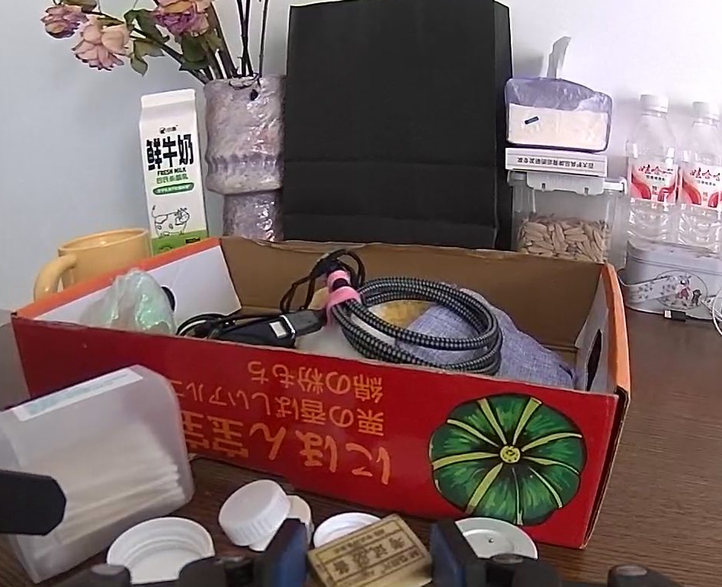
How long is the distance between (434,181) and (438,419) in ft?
1.391

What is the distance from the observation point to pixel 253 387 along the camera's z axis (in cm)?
22.9

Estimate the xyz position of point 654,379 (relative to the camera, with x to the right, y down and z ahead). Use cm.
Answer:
(20.5, 5.3, 35.5)

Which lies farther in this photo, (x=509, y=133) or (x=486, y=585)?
(x=509, y=133)

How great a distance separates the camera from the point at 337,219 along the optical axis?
649 mm

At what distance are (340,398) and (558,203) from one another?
40.8 cm

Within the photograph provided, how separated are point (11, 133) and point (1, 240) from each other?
0.251 meters

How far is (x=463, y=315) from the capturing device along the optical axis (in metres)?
0.304

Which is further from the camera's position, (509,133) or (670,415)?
(509,133)

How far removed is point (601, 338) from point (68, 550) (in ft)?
0.895

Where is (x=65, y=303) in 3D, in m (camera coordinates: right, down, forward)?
(-0.189, -0.001, 0.331)

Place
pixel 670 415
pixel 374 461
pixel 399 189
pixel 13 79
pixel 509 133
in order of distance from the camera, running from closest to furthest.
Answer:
1. pixel 374 461
2. pixel 670 415
3. pixel 509 133
4. pixel 399 189
5. pixel 13 79

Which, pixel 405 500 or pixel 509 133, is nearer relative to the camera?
pixel 405 500

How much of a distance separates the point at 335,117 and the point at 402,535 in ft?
1.823

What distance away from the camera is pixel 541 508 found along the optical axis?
195 millimetres

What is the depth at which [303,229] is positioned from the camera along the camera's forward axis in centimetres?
67.1

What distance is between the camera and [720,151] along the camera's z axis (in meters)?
0.526

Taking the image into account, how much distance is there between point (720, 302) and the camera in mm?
481

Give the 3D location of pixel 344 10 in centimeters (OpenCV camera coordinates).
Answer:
(-1.9, -32.9, 59.5)

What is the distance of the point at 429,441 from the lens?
0.673 ft

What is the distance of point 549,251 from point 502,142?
0.394 feet

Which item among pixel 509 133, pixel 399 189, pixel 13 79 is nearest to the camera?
pixel 509 133

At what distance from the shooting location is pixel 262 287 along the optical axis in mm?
483
